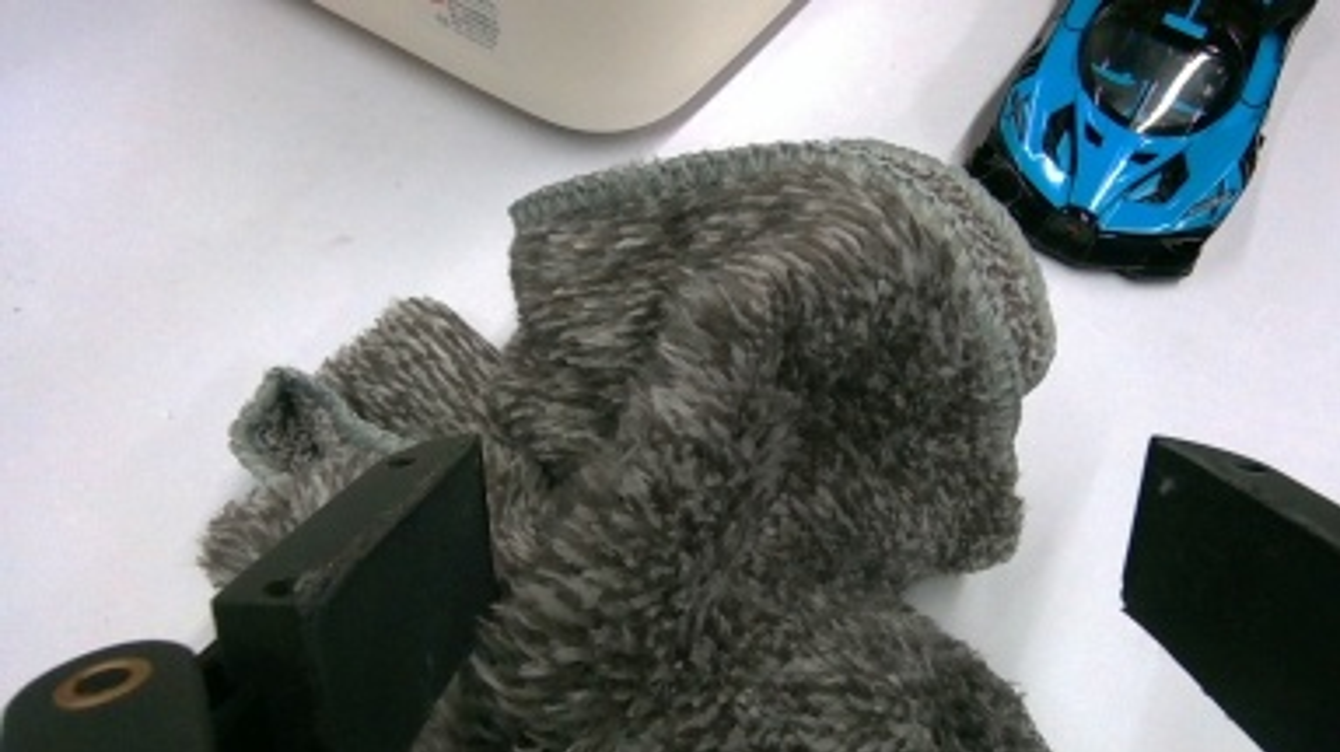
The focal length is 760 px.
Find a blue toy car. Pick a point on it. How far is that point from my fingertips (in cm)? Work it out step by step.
Where the fingertips would meet: at (807, 470), depth ≈ 11.4 cm
Blue toy car: at (1114, 159), depth ≈ 19.6 cm
Ahead = object depth - fingertip depth = 19.6 - 11.4 = 8.2 cm
Right of the fingertips ≈ 8.7 cm
Down from the fingertips ≈ -7.5 cm
Straight-line distance = √(ahead² + right² + down²) = √(8.2² + 8.7² + (-7.5)²) = 14.1 cm
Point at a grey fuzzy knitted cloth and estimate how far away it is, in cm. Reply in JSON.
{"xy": [739, 407], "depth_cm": 8.3}
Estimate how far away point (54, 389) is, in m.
0.17
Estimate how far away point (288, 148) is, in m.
0.20
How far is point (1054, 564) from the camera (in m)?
0.17
